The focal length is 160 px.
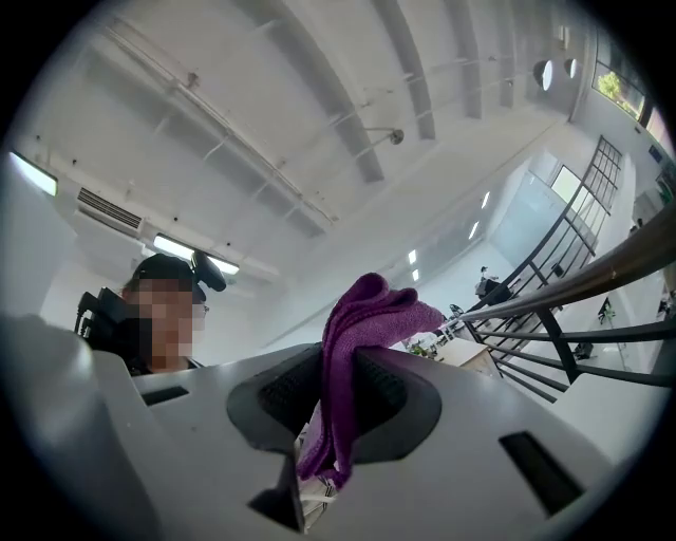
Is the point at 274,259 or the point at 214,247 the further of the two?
the point at 274,259

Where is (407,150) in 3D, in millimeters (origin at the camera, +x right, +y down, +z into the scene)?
(1376, -2341, 2617)

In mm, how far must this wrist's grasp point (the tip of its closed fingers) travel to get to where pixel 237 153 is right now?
2286

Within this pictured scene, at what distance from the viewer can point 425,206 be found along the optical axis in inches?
96.96

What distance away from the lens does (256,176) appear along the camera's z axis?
188.9cm

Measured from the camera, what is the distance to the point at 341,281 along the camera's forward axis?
9.130 ft

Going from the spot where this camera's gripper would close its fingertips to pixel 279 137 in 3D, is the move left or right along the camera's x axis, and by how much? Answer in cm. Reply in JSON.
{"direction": "left", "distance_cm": 76.9}

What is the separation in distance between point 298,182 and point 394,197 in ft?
5.71

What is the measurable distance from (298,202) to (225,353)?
3227 mm

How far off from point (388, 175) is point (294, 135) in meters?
1.92

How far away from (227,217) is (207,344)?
2.46 meters

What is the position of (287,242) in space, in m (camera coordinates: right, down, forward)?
(-0.967, -0.486, 2.964)

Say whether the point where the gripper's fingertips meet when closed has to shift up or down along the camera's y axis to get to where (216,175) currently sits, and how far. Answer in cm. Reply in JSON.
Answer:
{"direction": "up", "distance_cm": 125.4}

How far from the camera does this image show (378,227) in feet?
8.98

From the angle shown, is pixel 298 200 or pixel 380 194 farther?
pixel 380 194

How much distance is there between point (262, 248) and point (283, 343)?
8.476ft

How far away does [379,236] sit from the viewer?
269.4 cm

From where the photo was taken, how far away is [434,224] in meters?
2.33

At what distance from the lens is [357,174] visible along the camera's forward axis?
265.7 cm

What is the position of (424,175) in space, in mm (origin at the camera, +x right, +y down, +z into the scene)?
(1646, -1763, 2597)

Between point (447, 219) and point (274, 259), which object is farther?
point (274, 259)

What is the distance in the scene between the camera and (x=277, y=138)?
1691mm

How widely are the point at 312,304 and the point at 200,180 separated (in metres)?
2.65

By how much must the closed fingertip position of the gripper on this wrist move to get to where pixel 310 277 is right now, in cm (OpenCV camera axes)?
(-54.4, 13.4, 297.5)

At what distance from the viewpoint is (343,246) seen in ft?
9.62
